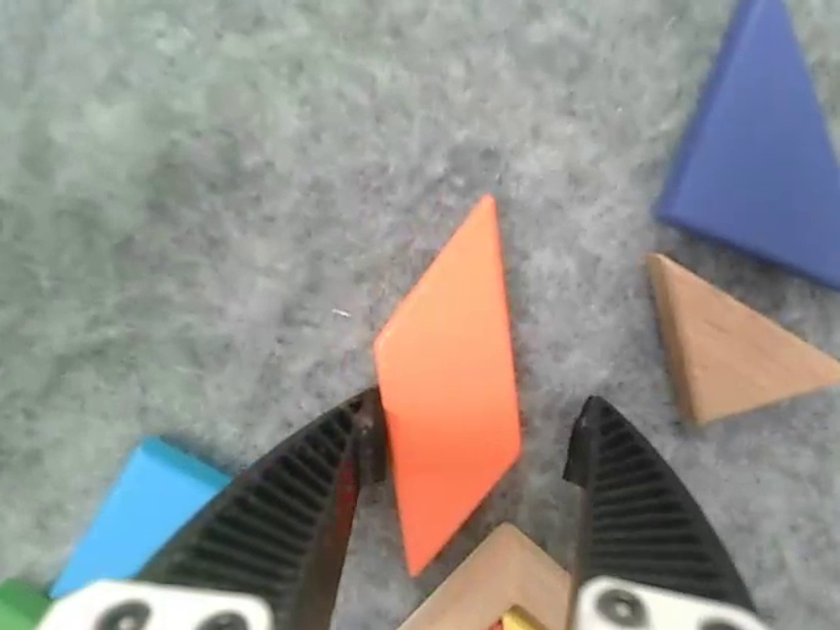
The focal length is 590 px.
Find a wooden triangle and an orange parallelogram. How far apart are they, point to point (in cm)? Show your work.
Wooden triangle: pixel (723, 348), depth ≈ 12.1 cm
Orange parallelogram: pixel (446, 389), depth ≈ 12.0 cm
Difference across the image ≈ 5.6 cm
Depth difference = 12.1 - 12.0 = 0.1 cm
Total distance = √(difference across the image² + depth difference²) = √(5.6² + 0.1²) = 5.6 cm
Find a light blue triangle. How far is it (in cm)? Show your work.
Position in the image: (131, 513)
Edges: (50, 595), (191, 456)
Size in pixels = √((191 - 50)² + (595 - 456)²) = 198 px
Real size ≈ 3.9 cm
Depth = focal length × real size / size in pixels = 590 × 3.9 / 198 = 11.6 cm
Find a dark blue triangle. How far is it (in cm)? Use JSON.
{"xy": [761, 158], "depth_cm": 11.9}
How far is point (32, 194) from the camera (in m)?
0.118
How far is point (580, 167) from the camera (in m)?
0.123
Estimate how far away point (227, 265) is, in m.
0.122
